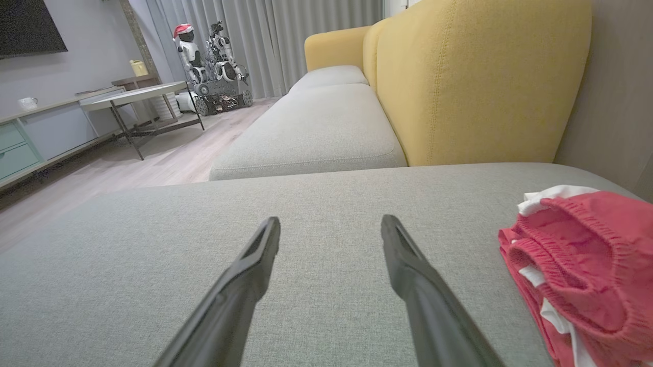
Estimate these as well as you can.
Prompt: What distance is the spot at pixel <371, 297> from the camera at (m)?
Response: 0.240 meters.

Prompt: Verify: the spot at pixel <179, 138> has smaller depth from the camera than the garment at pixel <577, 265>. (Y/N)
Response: N.

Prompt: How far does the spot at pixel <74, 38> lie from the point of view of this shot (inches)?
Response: 86.3 inches.

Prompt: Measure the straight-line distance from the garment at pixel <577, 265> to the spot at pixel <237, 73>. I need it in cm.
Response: 364.4 centimeters.

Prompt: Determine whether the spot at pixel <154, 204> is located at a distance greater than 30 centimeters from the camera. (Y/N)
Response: Y.

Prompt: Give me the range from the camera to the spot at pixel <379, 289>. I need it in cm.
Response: 24.5 centimeters.

